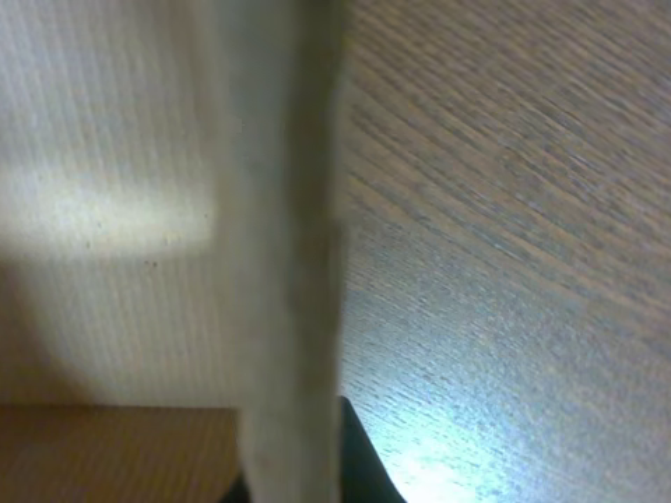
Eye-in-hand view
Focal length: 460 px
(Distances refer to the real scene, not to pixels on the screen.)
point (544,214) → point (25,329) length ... 0.189 metres.
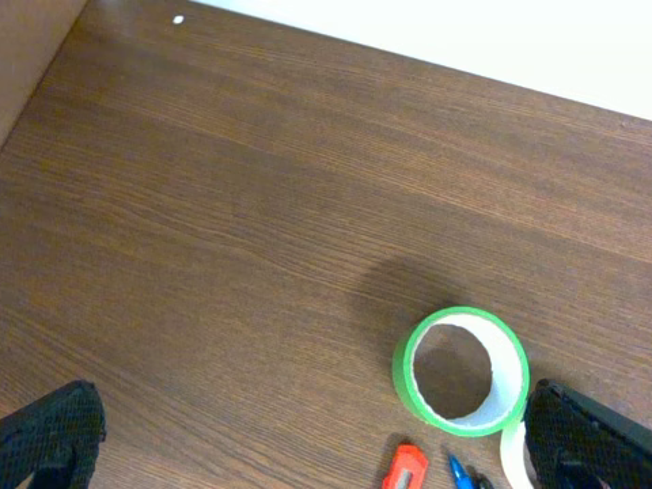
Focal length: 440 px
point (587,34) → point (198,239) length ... 0.380 metres.
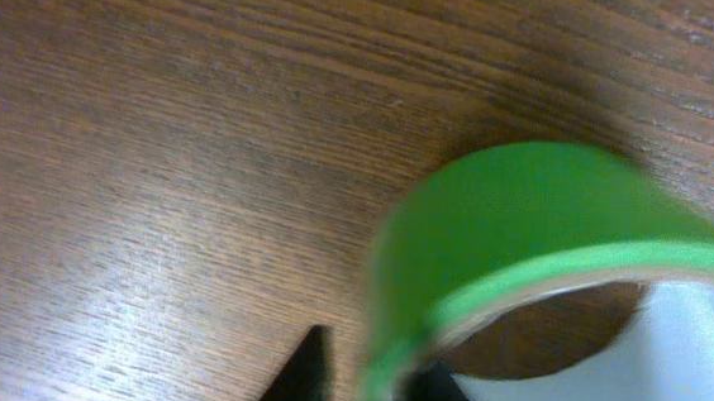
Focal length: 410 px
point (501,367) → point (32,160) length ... 0.157 metres.
